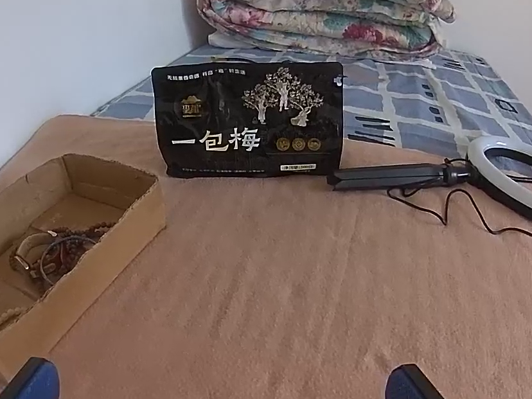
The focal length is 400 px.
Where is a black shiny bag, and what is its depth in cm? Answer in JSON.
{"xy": [250, 121], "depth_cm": 47.9}
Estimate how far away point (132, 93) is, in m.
0.857
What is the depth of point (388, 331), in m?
0.319
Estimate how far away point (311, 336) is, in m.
0.324
